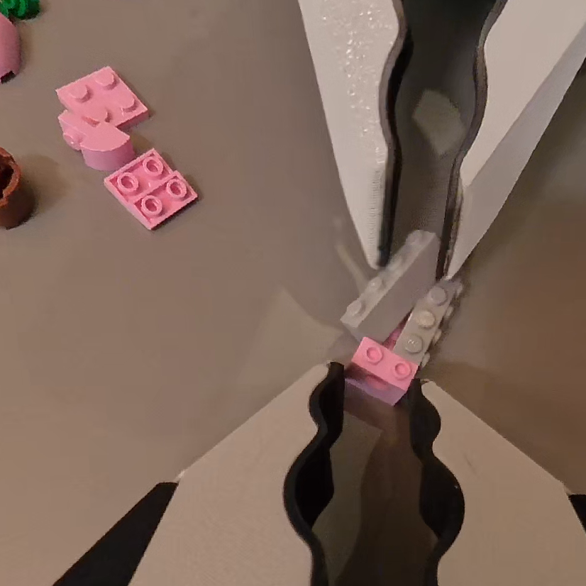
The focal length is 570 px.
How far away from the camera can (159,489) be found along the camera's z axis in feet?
0.309

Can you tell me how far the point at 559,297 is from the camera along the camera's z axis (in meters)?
0.172

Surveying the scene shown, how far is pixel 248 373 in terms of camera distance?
15.1cm

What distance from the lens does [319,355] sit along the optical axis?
15.5cm

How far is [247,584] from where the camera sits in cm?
7.2

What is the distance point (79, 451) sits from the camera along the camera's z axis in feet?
0.453

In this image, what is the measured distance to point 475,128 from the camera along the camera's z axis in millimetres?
135

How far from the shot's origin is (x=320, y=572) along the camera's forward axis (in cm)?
7.3
